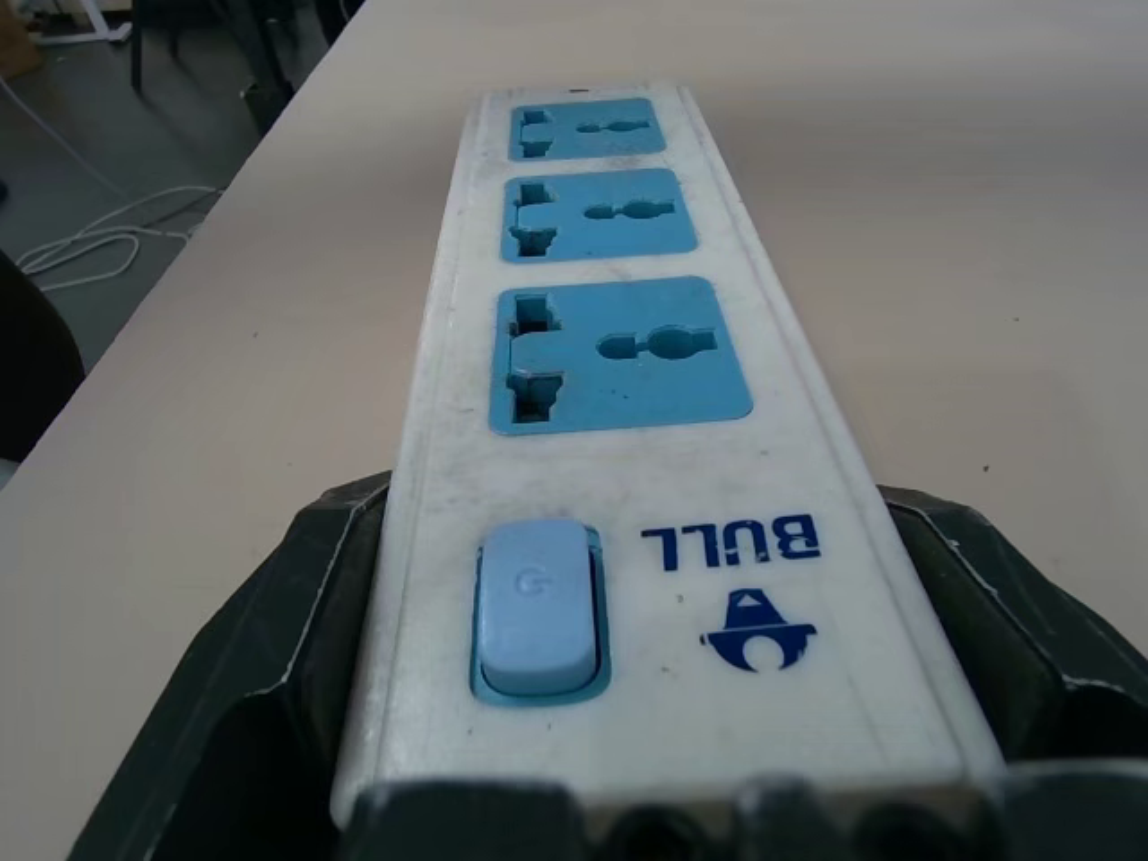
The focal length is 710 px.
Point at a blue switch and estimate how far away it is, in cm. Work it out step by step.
Position in the image: (533, 607)
Edges: (540, 521), (540, 704)
Size in the image = 704 - 521 = 183 px
Physical size ≈ 1.7 cm
Depth = focal length * physical size / size in the image = 710 * 1.7 / 183 = 6.6 cm
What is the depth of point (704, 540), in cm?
7.2
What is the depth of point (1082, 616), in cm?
6.4
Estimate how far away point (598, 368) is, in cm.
9.2
